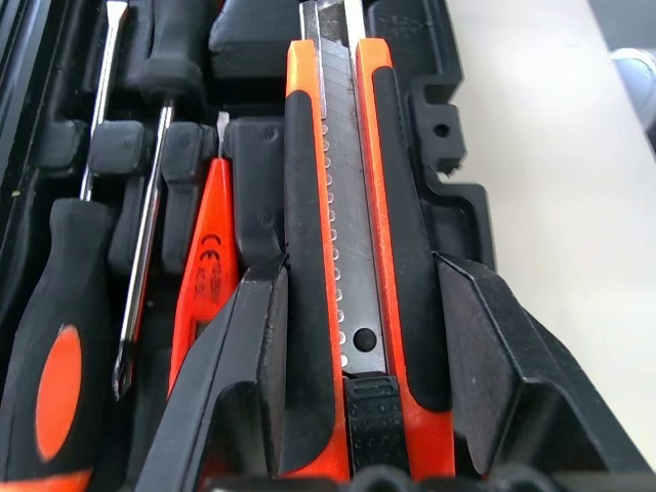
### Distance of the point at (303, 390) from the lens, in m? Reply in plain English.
The camera is separated from the point at (303, 390) by 0.079m.

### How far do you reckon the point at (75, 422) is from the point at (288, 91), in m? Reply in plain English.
distance from the point at (75, 422) to the point at (288, 91) is roughly 0.100m

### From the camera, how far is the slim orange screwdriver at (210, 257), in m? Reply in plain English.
The z-distance from the camera to the slim orange screwdriver at (210, 257) is 0.114m.

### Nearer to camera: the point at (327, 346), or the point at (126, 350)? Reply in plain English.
Of the point at (327, 346) and the point at (126, 350), nearest the camera position is the point at (327, 346).

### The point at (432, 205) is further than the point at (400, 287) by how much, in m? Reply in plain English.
The range offset of the point at (432, 205) beyond the point at (400, 287) is 0.029m.

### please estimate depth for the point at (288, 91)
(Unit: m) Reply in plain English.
The camera's distance to the point at (288, 91) comes out to 0.107m.

